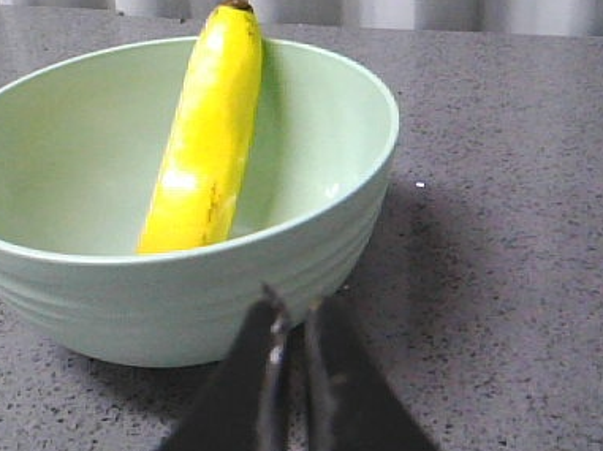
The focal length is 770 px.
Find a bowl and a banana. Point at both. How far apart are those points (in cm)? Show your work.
Bowl: pixel (41, 174), depth ~ 38.5 cm
Banana: pixel (204, 162), depth ~ 36.4 cm
Gap in the image plane ~ 8.3 cm
Depth gap = 38.5 - 36.4 = 2.1 cm
Straight-line distance = sqrt(gap in the image plane**2 + depth gap**2) = sqrt(8.3**2 + 2.1**2) = 8.6 cm
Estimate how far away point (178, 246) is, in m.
0.349
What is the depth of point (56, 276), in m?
0.259
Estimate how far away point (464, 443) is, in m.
0.294
